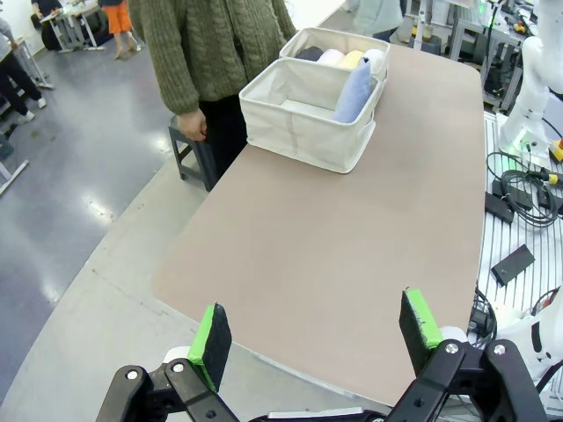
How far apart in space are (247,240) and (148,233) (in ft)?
4.225

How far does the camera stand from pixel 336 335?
1.668 ft

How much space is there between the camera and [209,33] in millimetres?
750

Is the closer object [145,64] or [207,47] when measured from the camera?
[207,47]

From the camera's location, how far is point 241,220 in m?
0.658

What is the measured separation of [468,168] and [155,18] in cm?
86.0

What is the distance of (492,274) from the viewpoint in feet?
2.228

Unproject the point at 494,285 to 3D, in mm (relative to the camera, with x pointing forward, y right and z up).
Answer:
(662, 541, -178)

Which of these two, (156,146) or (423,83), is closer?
(423,83)

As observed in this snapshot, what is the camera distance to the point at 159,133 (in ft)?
7.461

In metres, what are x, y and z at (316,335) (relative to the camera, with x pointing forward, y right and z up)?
(0.512, 0.062, -0.204)

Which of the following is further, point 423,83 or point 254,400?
point 254,400

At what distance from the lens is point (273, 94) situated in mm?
805

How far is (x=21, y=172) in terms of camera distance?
7.230 ft

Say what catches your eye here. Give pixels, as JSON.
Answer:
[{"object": "white roll", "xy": [375, 60]}]

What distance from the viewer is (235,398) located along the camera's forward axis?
3.862 feet

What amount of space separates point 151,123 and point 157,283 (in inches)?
84.02

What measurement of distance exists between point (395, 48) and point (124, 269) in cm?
168.6
